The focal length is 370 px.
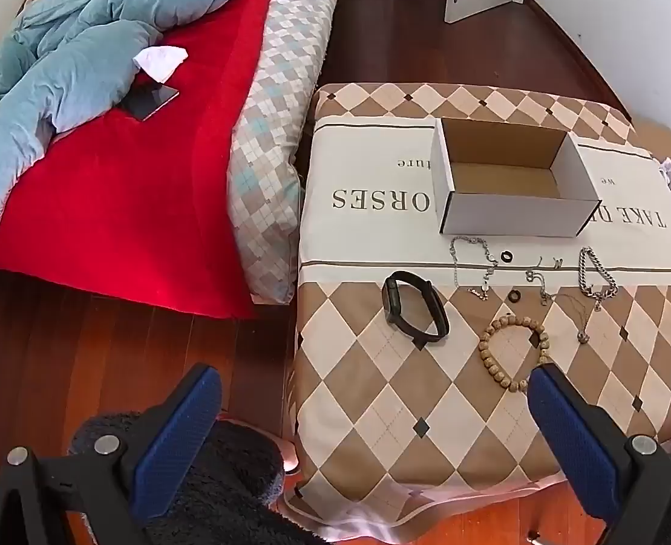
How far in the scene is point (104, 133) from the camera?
0.47 meters

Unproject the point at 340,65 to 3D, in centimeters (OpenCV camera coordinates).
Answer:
(0.6, -85.1, 136.6)

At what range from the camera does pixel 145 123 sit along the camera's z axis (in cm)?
46.2

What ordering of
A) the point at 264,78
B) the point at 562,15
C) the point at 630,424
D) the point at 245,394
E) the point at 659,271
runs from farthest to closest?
the point at 562,15 → the point at 245,394 → the point at 264,78 → the point at 659,271 → the point at 630,424

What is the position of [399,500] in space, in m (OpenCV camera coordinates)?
(0.054, 0.211, 0.293)

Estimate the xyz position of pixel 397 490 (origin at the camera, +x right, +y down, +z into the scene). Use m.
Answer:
(0.051, 0.196, 0.288)

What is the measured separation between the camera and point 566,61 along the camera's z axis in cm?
137.9

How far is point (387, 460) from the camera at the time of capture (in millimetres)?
296

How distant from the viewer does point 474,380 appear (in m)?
0.32

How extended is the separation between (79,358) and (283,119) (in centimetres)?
83.8

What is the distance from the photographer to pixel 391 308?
33.7cm

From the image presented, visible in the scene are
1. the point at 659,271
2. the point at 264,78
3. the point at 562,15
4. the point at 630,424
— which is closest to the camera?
the point at 630,424

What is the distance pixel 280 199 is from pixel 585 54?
177.8 cm

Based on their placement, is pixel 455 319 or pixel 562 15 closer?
pixel 455 319

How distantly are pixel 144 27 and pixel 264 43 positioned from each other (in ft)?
0.90

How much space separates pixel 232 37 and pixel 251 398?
74.4 cm

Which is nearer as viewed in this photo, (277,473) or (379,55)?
(277,473)

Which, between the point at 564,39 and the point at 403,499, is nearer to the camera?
the point at 403,499

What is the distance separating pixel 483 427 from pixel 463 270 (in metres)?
0.17

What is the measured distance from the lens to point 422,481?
0.28 metres

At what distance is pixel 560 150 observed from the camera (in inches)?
15.97

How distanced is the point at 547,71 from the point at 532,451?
170.0 cm

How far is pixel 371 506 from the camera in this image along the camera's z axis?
0.964ft
